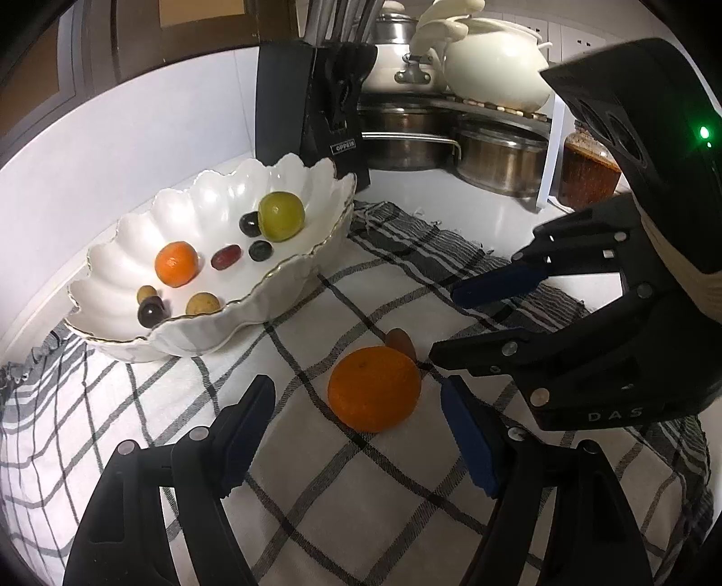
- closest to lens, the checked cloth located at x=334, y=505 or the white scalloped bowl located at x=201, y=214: The checked cloth.
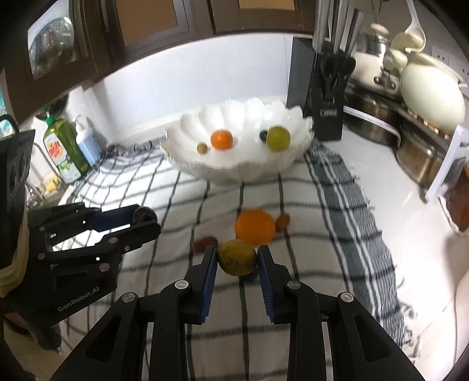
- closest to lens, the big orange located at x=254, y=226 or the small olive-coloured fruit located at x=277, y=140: The big orange.
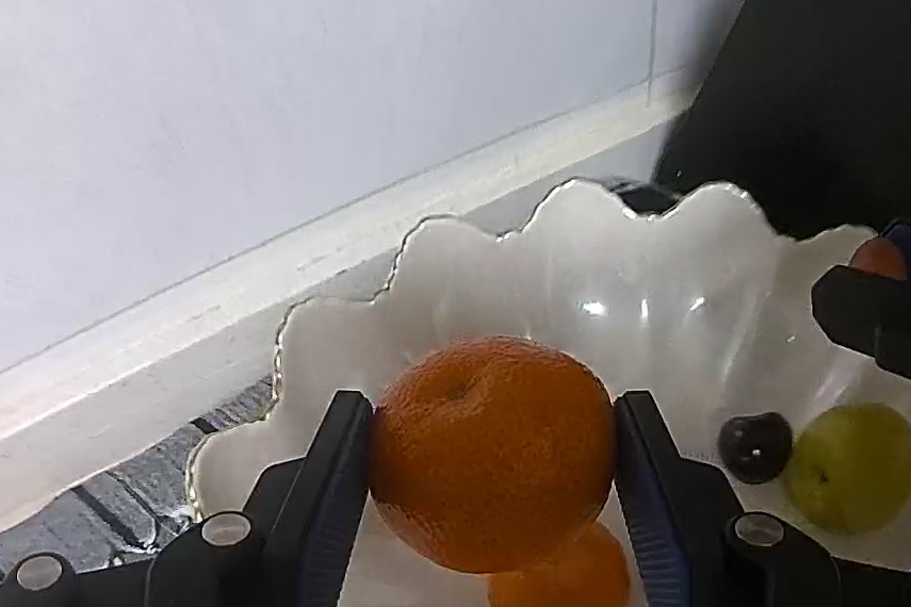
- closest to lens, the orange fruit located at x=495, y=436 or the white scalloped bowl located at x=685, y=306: The orange fruit.
